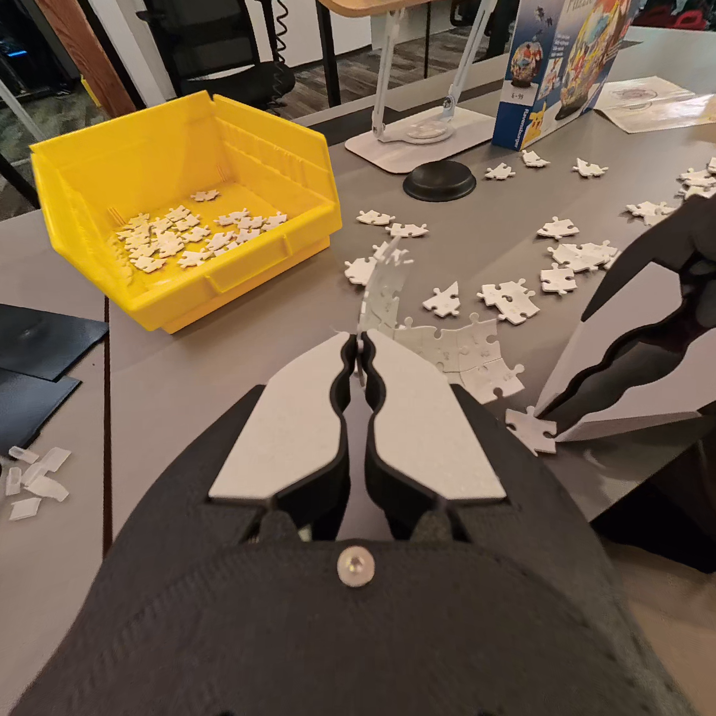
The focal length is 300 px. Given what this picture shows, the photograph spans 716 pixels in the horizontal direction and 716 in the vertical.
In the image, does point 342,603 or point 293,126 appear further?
point 293,126

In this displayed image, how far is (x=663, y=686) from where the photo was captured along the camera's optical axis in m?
0.041

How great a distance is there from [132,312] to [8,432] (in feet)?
0.504

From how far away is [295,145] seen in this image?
28.9 centimetres

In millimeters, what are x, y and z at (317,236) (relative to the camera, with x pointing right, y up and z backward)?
(-40, 119, -295)

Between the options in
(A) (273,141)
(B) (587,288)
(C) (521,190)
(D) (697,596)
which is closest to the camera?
(D) (697,596)

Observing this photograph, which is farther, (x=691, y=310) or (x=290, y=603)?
(x=691, y=310)

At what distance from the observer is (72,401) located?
0.867 ft

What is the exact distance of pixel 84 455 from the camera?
0.232 m

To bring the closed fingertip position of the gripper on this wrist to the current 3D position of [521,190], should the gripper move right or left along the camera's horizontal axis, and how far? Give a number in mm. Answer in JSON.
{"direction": "right", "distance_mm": 196}

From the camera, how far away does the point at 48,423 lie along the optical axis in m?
0.253

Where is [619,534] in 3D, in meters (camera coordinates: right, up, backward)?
(0.222, -0.150, -0.255)

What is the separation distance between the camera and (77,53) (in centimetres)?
169.4

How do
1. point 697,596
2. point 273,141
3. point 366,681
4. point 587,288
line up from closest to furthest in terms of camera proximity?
point 366,681 < point 697,596 < point 587,288 < point 273,141

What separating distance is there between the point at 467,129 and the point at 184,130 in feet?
1.349

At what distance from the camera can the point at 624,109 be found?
45.4 centimetres

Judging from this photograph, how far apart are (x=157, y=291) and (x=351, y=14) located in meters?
0.341

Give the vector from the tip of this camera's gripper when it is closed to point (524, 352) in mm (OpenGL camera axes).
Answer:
(126, -6, -84)

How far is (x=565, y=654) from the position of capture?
0.040 m

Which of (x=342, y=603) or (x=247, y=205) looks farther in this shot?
(x=247, y=205)

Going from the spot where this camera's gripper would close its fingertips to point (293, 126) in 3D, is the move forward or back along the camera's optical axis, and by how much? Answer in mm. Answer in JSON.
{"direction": "forward", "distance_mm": 134}

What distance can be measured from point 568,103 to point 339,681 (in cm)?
62.5

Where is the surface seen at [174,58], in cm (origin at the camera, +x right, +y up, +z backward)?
(-88.8, 145.0, -145.6)

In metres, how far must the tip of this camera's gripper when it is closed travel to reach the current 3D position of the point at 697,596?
0.255

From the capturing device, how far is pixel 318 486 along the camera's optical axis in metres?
0.068

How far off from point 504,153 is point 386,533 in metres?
0.493

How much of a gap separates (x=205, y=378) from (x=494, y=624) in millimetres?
255
